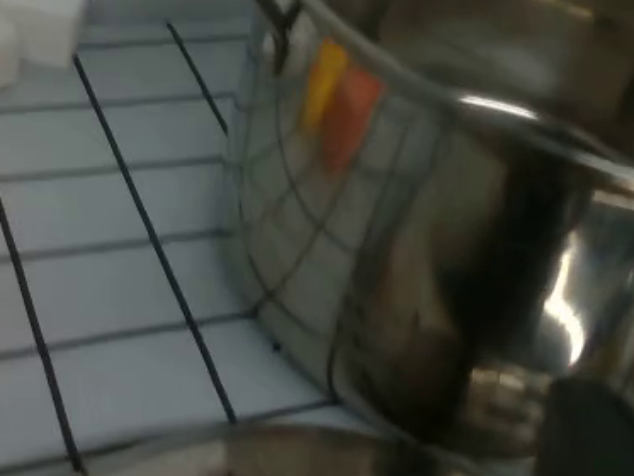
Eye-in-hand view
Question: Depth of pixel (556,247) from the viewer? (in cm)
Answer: 27.4 centimetres

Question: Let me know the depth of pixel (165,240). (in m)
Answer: 0.387 metres

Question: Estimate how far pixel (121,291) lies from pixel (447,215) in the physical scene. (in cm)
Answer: 13.3 centimetres

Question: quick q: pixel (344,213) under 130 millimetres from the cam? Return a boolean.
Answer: false

